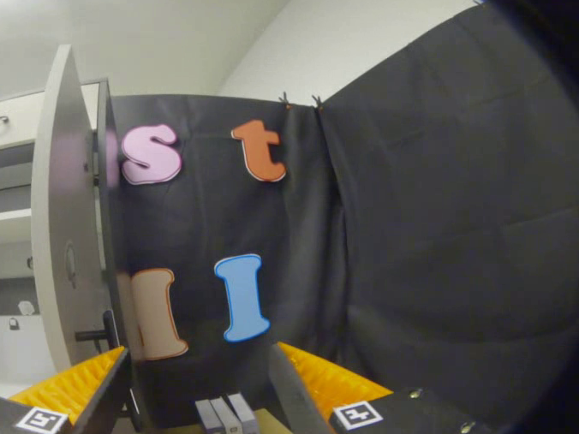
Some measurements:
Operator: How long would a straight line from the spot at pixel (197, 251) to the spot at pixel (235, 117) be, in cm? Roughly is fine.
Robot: 60
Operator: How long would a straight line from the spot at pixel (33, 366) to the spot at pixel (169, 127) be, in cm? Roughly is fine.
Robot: 100
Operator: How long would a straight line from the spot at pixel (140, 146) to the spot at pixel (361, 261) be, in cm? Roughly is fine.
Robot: 83
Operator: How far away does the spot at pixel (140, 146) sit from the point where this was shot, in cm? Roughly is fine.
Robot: 74
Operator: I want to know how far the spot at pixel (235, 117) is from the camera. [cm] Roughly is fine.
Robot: 97
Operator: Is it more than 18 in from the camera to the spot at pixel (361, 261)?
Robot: yes
